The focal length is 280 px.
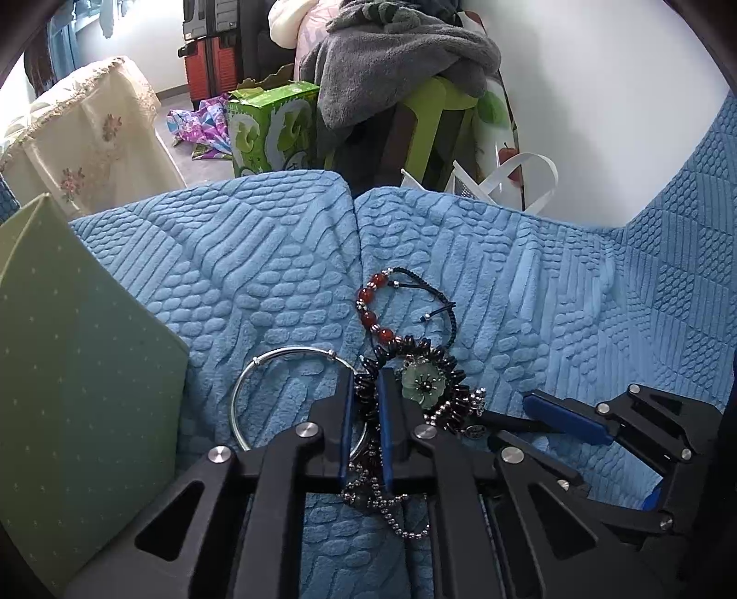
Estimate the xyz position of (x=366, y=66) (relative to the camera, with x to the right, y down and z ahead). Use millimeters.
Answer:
(2, -386, 340)

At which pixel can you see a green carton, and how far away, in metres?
[272,129], 0.461 metres

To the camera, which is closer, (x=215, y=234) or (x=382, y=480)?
(x=382, y=480)

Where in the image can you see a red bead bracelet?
(371, 307)

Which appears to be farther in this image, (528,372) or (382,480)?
(528,372)

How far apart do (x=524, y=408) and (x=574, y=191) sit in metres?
0.490

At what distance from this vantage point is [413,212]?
19.6 centimetres

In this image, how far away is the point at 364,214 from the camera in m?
0.187

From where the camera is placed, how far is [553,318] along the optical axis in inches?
6.95

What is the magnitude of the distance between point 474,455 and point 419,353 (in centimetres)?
6.3

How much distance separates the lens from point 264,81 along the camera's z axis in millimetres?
446

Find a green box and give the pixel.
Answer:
(68,368)

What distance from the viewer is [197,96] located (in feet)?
2.893

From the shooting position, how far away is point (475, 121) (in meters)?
0.512

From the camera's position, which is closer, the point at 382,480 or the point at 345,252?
the point at 382,480

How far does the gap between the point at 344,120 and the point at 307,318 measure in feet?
1.402

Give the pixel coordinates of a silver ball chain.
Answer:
[395,512]

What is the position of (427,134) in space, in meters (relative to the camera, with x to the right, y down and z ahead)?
(0.111, -0.303, 0.433)

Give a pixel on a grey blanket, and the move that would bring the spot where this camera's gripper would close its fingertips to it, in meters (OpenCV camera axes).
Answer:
[405, 65], offset (0.062, -0.397, 0.183)

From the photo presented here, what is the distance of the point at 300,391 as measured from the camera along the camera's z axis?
0.127 meters

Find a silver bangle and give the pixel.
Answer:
(281,368)

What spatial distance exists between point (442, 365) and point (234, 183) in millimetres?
198

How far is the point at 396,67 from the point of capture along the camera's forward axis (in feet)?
1.050
